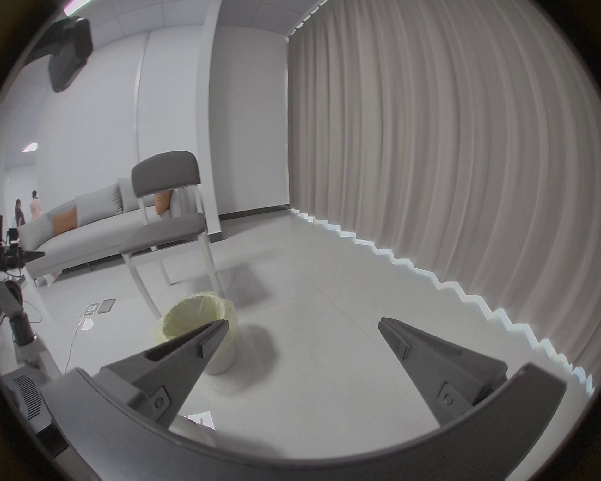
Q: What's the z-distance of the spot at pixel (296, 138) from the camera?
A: 2023 mm
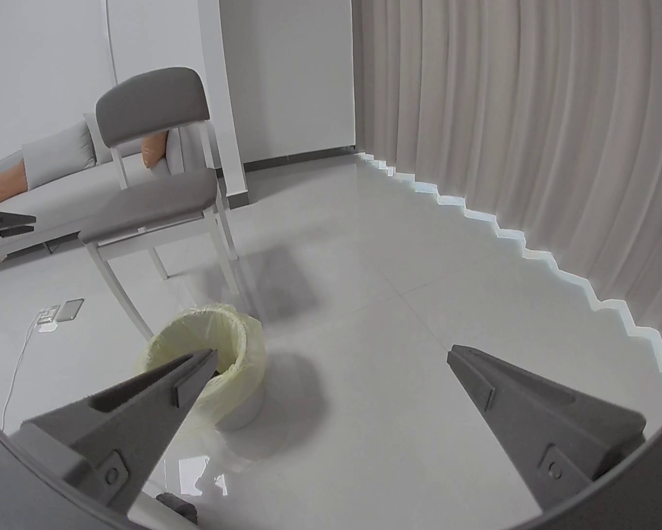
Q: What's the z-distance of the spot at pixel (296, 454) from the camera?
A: 507 mm
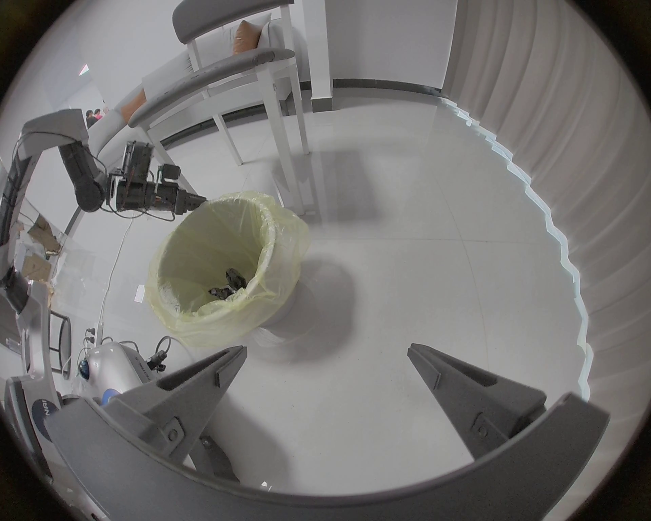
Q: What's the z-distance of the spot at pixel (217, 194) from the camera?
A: 663 mm
